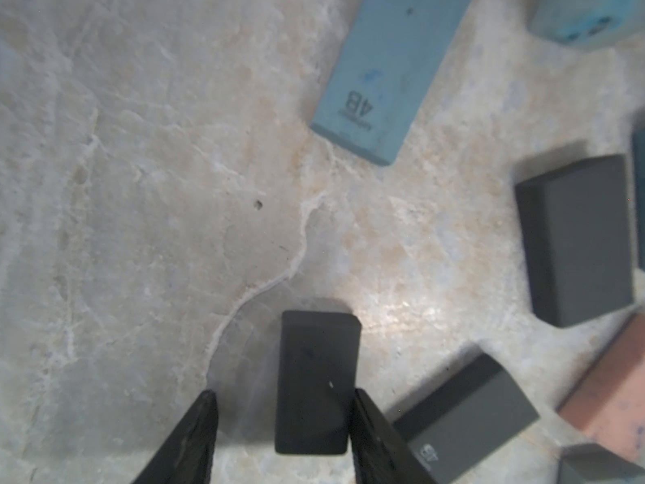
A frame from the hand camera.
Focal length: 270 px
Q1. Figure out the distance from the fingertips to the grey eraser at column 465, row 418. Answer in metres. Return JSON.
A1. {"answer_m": 0.060}

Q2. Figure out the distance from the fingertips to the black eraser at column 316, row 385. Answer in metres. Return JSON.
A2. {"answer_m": 0.017}

